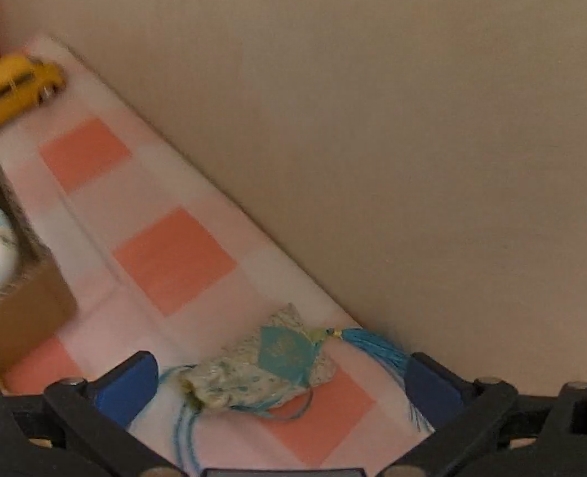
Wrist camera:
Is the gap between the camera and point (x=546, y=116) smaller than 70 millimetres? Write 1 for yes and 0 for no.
0
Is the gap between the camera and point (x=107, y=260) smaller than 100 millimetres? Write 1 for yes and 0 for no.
0
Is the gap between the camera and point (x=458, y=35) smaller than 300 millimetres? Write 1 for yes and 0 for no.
1
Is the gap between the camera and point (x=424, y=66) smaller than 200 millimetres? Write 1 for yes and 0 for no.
1
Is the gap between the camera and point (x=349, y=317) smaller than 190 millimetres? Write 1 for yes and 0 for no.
0
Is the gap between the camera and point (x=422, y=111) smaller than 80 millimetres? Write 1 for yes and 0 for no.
0
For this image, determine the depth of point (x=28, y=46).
350 millimetres
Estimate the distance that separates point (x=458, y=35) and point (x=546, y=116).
39 millimetres
